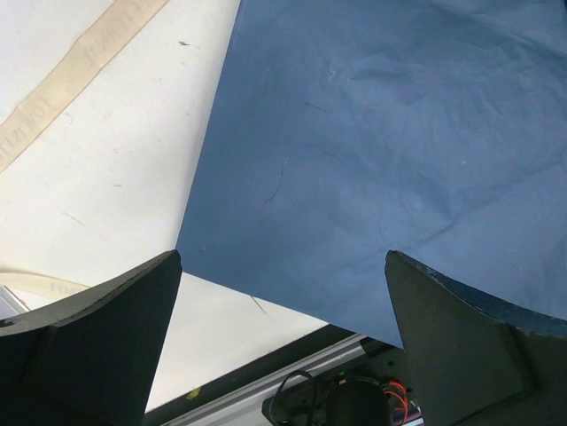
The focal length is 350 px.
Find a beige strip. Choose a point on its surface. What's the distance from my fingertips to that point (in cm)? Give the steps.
Where the fingertips would meet: at (287, 262), depth ≈ 14.9 cm
Beige strip: at (127, 17), depth ≈ 23.8 cm
Ahead = object depth − fingertip depth = 23.8 − 14.9 = 8.9 cm
Right of the fingertips ≈ -11.7 cm
Down from the fingertips ≈ -16.4 cm
Total distance = √(ahead² + right² + down²) = √(8.9² + (-11.7)² + (-16.4)²) = 22.0 cm
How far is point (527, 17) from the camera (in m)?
0.23
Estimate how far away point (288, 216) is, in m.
0.29
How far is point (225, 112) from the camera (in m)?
0.26
